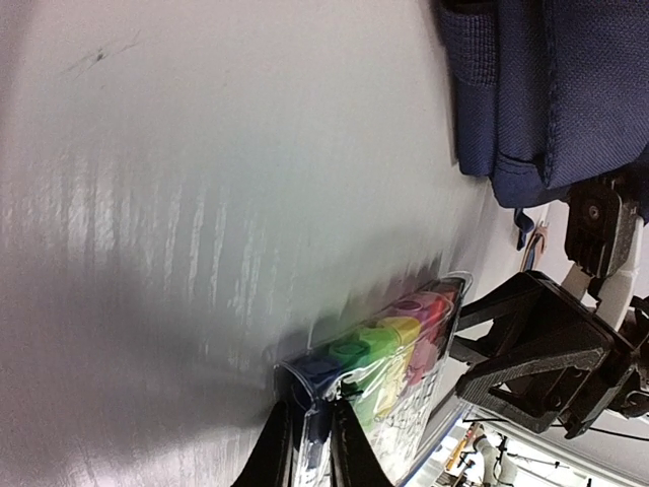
pixel (x=170, y=384) distance from lens ... 6.3 cm
pixel (x=340, y=58) vs pixel (x=616, y=268) nearer camera ... Pixel (x=340, y=58)
pixel (x=398, y=214) distance to camera ... 10.9 cm
lens-to-pixel (x=432, y=66) distance ... 10.0 cm
pixel (x=554, y=318) depth (from camera) ... 16.4 cm
pixel (x=398, y=214) to pixel (x=554, y=318) dist ... 13.6 cm
estimated depth of pixel (x=181, y=76) ... 4.7 cm
